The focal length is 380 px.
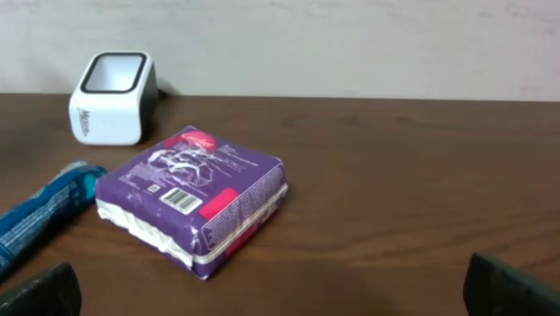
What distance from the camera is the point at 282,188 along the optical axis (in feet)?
1.17

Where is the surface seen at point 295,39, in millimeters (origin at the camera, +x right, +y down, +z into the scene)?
(22, -168, 545)

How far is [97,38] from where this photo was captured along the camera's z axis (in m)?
0.55

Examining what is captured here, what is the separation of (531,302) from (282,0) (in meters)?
0.50

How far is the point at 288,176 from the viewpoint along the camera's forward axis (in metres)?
0.42

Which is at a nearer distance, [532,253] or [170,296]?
[170,296]

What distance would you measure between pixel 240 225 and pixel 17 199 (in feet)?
0.82

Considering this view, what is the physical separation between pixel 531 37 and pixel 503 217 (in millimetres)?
312

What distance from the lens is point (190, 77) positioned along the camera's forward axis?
578mm

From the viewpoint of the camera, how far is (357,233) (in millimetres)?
348

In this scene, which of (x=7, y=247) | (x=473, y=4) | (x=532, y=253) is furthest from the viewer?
(x=473, y=4)

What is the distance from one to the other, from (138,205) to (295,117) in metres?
0.30

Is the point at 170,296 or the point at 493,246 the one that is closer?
the point at 170,296

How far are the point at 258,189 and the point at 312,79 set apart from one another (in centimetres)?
30.3

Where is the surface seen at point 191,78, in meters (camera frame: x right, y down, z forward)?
(-0.135, -0.121, 0.579)

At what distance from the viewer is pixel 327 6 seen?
51.8cm

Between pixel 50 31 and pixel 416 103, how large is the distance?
1.821ft

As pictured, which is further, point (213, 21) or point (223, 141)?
point (213, 21)

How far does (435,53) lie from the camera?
554 millimetres

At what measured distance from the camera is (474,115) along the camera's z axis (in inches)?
21.82

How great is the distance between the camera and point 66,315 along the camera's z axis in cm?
8.7

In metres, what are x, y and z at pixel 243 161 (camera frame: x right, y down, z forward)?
(-0.032, 0.003, 0.340)

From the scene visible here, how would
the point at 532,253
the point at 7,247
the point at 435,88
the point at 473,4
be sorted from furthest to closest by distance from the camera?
the point at 435,88 → the point at 473,4 → the point at 532,253 → the point at 7,247
